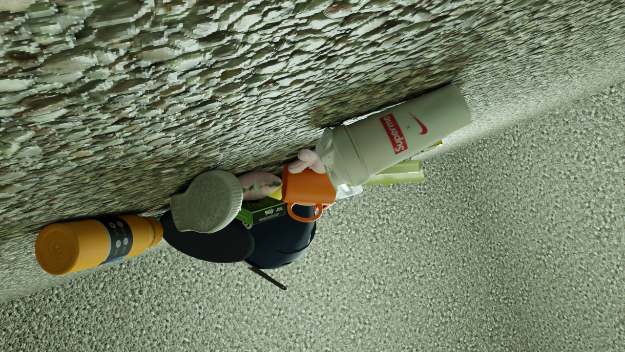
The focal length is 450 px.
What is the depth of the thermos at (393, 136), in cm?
66.4
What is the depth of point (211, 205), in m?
0.679
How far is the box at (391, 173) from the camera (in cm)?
100.4
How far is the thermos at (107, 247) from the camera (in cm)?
75.0
